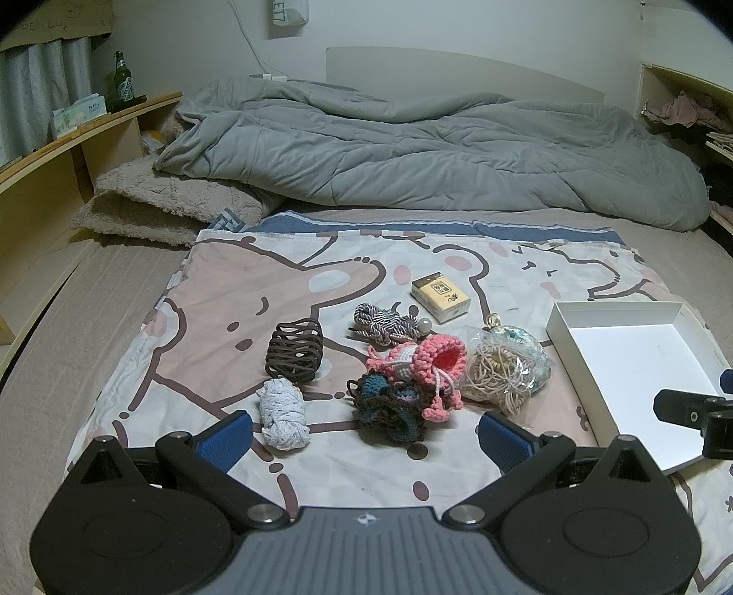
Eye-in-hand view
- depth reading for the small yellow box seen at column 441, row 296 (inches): 18
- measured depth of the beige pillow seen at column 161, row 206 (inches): 23
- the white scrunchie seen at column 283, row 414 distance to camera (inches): 13
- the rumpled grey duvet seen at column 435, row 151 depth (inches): 30
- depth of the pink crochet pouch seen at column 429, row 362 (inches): 12
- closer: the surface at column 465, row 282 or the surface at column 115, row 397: surface at column 115, row 397
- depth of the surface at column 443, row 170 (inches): 29
